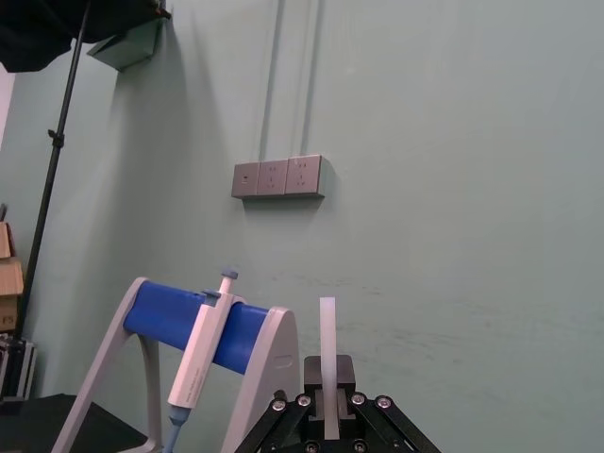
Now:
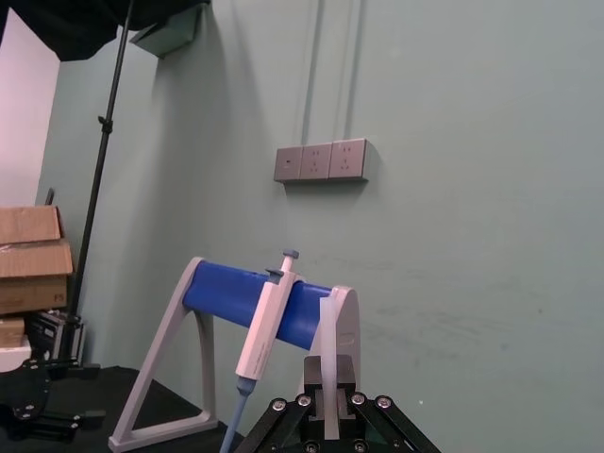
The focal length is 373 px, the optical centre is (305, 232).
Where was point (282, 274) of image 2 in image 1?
[219, 295]
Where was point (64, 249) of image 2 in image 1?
[15, 268]
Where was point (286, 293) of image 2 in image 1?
[223, 315]
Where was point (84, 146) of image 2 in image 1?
[40, 160]
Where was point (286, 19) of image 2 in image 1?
[245, 36]
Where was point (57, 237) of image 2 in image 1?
[6, 255]
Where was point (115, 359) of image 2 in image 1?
[67, 385]
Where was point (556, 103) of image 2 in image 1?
[498, 122]
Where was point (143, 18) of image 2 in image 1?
[99, 30]
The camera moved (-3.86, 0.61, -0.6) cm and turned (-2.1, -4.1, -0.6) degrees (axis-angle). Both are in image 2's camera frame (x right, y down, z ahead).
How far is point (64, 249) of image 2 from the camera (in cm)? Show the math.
Same point in image 1: (15, 268)
Lens distortion: small
Corrected for the turn = (15, 268) rotated by (2.1, 4.1, 0.6) degrees = (56, 250)
Parallax in x = 56 - 64 = -8 px, too small to triangulate
Depth ~ 165.5 cm
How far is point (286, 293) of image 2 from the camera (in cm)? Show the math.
Same point in image 1: (223, 315)
Lens distortion: small
Corrected for the turn = (223, 315) rotated by (2.1, 4.1, 0.6) degrees = (250, 299)
Parallax in x = 250 - 286 = -36 px
Pixels from centre = 250 - 305 = -55 px
Depth = (focal length * move right - pixels from centre * move ahead) / parallax = (373 * (-3.86) - (-55) * (-0.6)) / (-36) = (-1439.78 - 33) / (-36) = -1472.78 / (-36) = 40.9 cm
